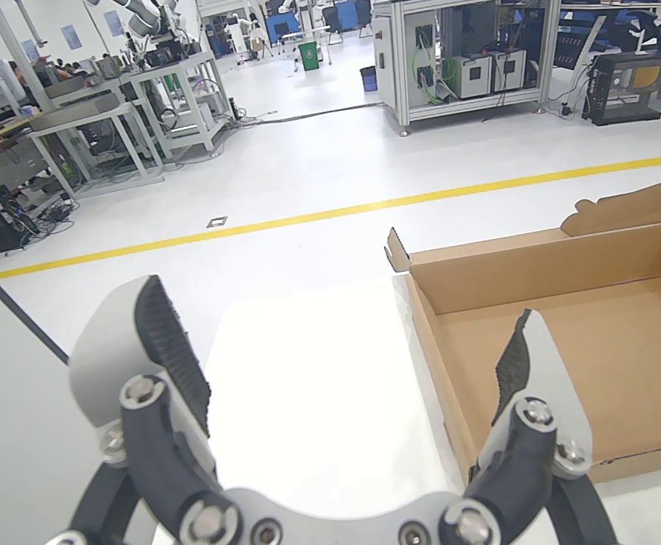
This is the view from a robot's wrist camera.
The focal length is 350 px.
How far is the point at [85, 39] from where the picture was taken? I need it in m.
3.954 m

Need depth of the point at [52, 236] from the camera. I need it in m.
2.698 m

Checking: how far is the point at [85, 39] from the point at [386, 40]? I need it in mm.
3552 mm

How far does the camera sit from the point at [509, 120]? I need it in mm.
2703 mm

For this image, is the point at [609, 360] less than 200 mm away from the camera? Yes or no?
No

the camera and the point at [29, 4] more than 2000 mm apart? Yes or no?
Yes

